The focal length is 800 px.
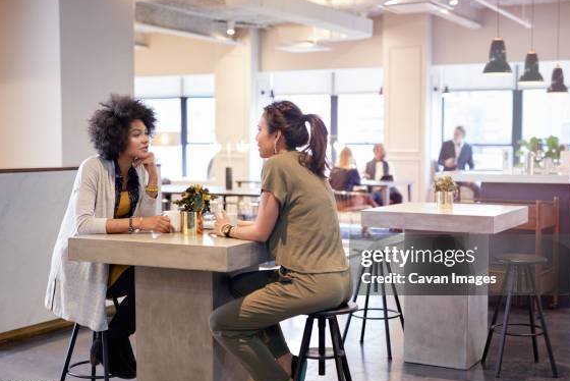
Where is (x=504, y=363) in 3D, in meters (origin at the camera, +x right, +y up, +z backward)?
(1.29, -1.01, -4.70)

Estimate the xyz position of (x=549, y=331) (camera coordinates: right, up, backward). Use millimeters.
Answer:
(1817, -970, -5495)

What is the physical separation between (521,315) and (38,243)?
357 cm

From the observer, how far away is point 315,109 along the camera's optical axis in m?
15.5

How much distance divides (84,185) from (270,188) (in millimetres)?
914

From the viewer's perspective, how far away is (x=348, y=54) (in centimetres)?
1344

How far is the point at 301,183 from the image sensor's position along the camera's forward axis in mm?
3185

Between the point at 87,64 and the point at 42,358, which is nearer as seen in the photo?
the point at 42,358

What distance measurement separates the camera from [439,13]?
35.7ft

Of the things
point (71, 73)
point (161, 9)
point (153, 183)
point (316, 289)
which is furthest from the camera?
point (161, 9)

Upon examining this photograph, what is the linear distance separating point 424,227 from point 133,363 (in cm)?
170

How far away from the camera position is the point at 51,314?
17.6ft

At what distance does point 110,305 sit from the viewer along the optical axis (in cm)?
584

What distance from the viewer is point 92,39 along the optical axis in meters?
6.18

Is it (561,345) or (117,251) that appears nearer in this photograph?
(117,251)

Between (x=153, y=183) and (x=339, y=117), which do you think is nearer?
(x=153, y=183)

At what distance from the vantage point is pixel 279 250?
3.21 m

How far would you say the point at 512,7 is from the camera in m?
12.4

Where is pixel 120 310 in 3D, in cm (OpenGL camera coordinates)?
(-76, -55, -371)

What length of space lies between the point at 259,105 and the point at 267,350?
36.6 feet

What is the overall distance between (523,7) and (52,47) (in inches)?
306

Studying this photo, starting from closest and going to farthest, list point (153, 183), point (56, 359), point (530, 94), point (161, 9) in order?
point (153, 183) < point (56, 359) < point (161, 9) < point (530, 94)

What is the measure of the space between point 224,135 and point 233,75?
41.2 inches
